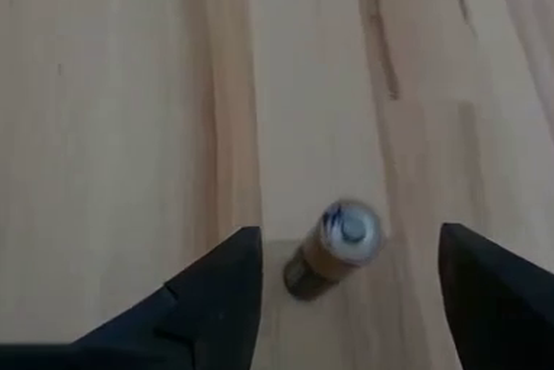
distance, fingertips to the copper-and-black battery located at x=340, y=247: 1.5 cm
